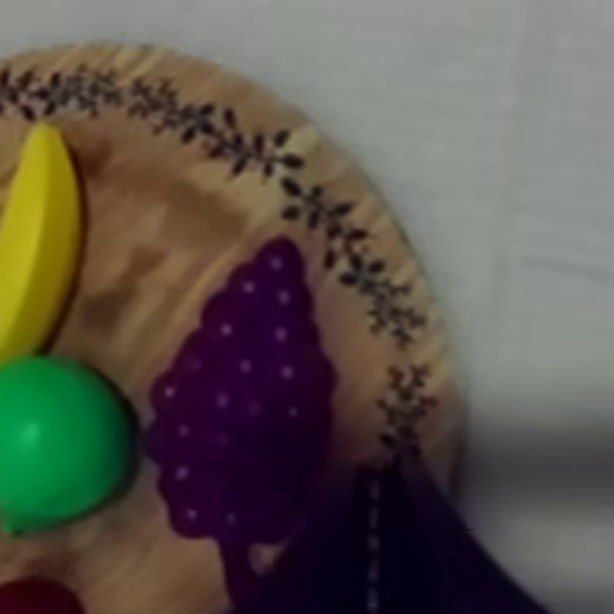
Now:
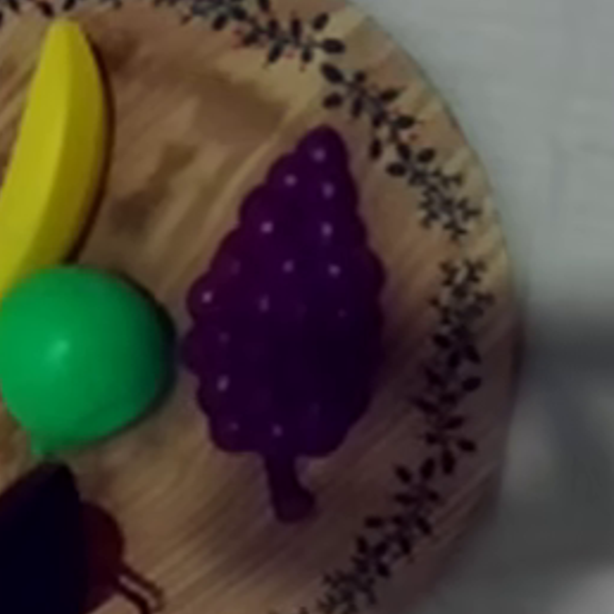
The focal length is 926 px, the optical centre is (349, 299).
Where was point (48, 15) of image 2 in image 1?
[30, 119]
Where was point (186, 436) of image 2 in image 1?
[147, 522]
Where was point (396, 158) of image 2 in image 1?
[348, 268]
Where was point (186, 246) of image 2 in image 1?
[152, 344]
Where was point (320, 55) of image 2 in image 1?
[280, 170]
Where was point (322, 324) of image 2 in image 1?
[275, 422]
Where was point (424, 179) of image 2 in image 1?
[374, 289]
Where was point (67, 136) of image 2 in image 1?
[44, 236]
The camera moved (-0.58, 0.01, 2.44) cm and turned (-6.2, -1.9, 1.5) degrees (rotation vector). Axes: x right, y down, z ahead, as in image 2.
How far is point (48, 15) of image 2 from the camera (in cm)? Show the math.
In image 1: (30, 119)
Lens distortion: too large to triangulate
Depth ≈ 35.4 cm
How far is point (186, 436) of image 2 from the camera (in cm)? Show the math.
In image 1: (147, 522)
Lens distortion: too large to triangulate
Depth ≈ 37.5 cm
